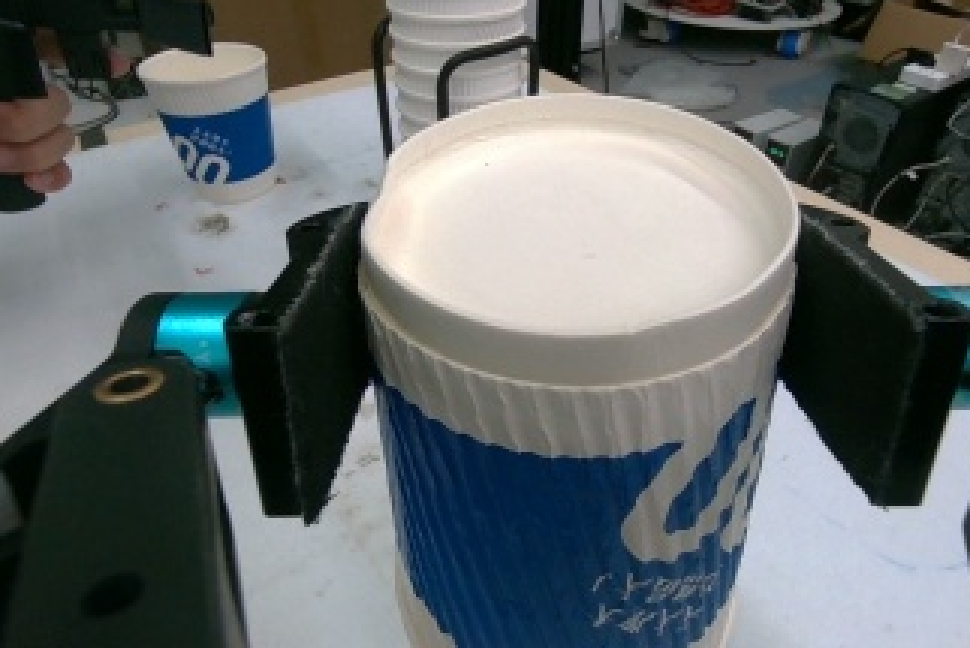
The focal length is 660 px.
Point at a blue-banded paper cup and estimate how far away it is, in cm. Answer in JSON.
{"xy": [582, 221], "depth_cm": 9.2}
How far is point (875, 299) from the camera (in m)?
0.081
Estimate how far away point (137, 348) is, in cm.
8.4
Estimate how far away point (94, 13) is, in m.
0.286
